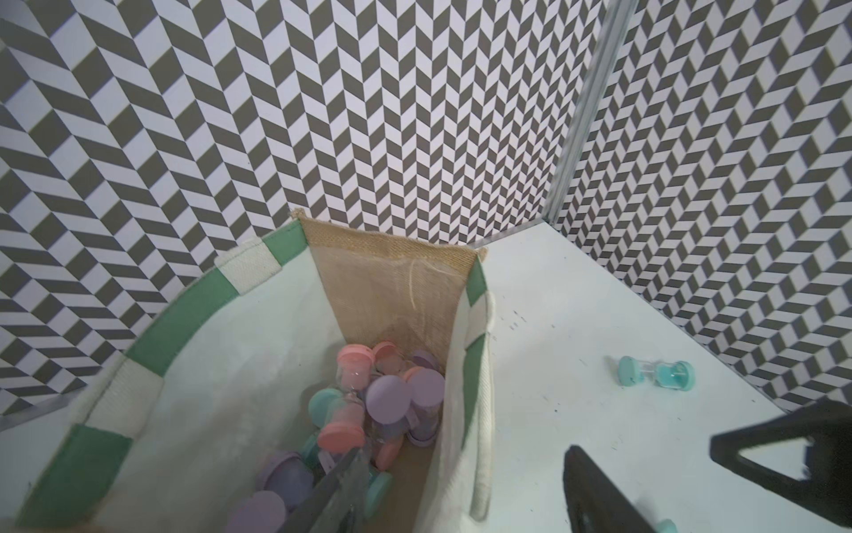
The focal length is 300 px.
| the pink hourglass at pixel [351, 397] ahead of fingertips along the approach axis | 17.5 centimetres |
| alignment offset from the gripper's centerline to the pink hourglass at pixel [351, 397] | left: 10.1 centimetres, down: 16.8 centimetres |
